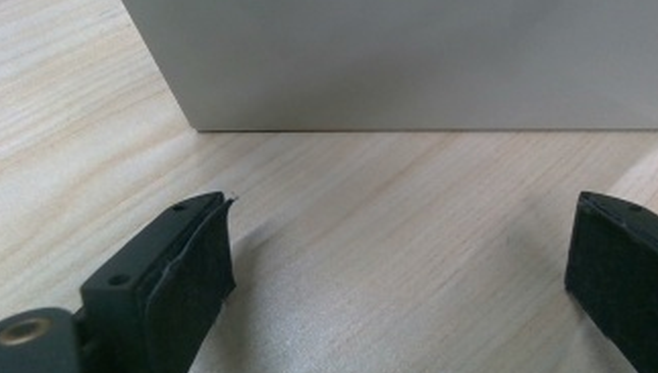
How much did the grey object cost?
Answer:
The photo can't tell me that.
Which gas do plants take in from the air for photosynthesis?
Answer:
Plants take in carbon dioxide.
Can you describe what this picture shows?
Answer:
Two dark gripper fingers are held over a light wood-grain surface, with a plain grey object at the top of the view.
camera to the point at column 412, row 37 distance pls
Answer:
About 10.0 cm.
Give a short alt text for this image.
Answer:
Gripper facing a grey object
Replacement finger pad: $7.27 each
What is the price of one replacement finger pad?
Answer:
$7.27
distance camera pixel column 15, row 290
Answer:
Looks like 10.8 cm.
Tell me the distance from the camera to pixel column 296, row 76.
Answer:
11.1 cm or so.
